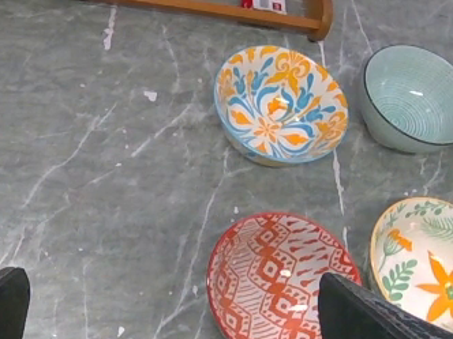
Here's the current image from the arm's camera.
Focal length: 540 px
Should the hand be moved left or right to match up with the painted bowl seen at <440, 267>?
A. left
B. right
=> B
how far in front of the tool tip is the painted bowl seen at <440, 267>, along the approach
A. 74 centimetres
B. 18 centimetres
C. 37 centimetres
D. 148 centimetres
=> B
